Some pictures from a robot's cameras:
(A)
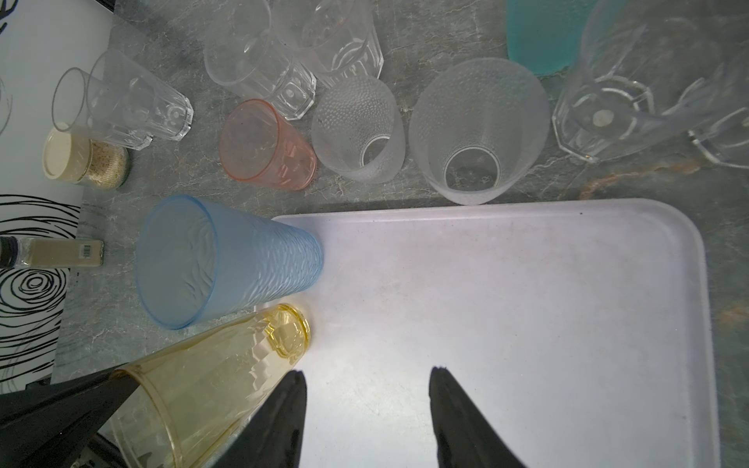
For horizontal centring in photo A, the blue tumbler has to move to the right.
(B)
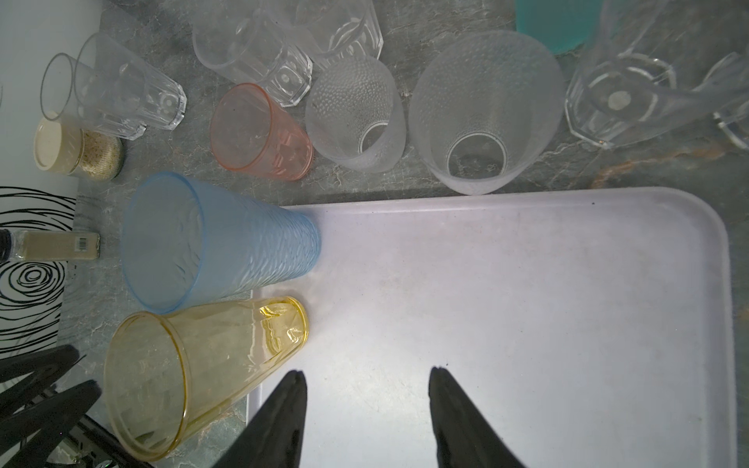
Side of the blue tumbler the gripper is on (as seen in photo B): right
